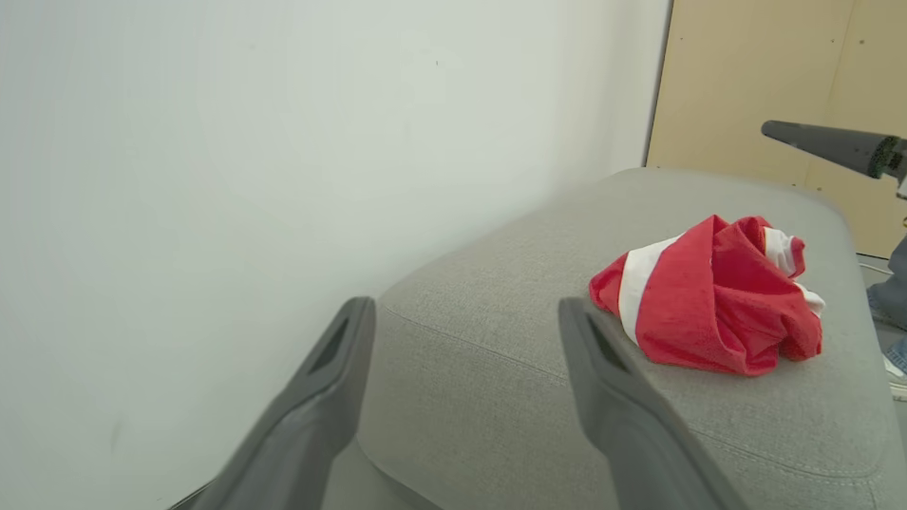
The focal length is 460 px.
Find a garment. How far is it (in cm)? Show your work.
Location: (706, 299)
Opposite edges: (683, 233), (733, 372)
Apparent span = √((733 - 683)² + (372 - 233)²) = 148 px
True span ≈ 12.9 cm
Depth = focal length · true span / apparent span = 460 · 12.9 / 148 = 40.1 cm
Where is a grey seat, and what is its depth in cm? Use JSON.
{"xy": [469, 432], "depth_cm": 48.1}
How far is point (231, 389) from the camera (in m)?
0.67
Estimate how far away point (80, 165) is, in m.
0.46
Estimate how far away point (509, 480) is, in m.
0.47
